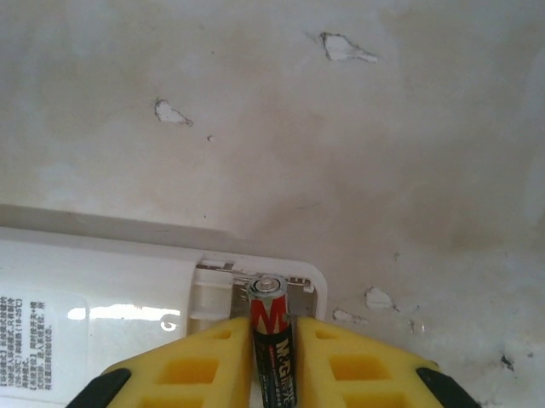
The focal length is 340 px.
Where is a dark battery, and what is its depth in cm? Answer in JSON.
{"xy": [267, 291], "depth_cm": 8.3}
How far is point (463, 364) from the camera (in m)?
0.10
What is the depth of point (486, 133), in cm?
9.1
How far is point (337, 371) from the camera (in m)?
0.07
